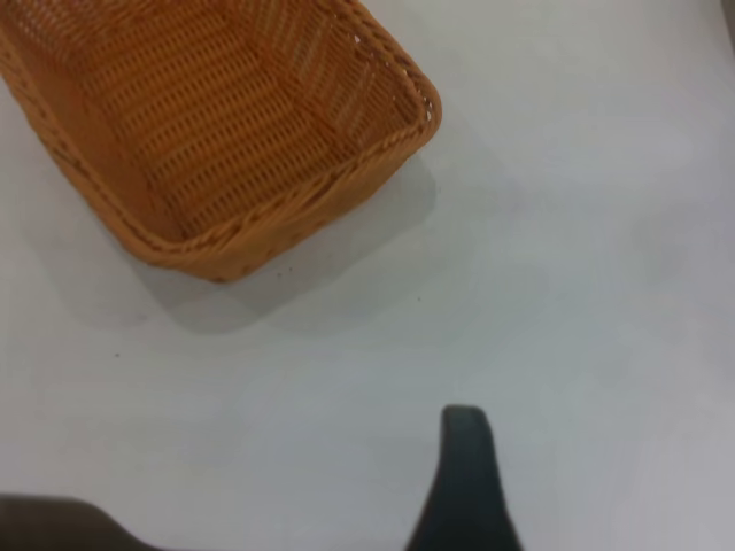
Measured from the camera, the surface at column 70, row 199 is 0.50m away.
The vector from the surface at column 549, row 483 to the surface at column 70, row 199 has a length of 0.37m.
From the surface at column 457, row 285 to the surface at column 493, row 333 it is 0.04m.
The estimated depth of the surface at column 549, row 483 from the camera is 0.42m.
The photo places the surface at column 457, row 285 at a depth of 0.48m.
The surface at column 331, row 434 sits 0.43m from the camera.
